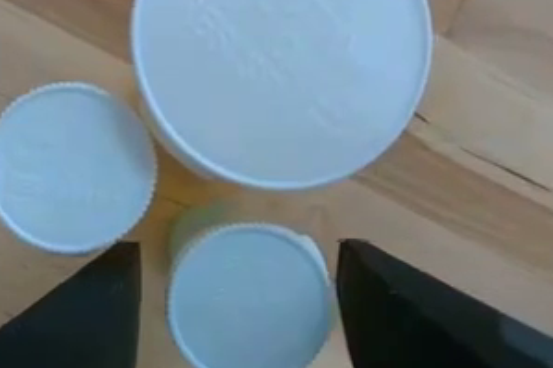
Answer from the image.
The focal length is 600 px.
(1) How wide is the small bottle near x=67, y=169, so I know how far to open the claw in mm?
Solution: 26 mm
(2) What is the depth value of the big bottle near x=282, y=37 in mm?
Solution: 88 mm
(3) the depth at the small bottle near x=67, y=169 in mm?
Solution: 91 mm
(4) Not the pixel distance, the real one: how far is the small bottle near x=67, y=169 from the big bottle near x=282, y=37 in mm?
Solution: 38 mm
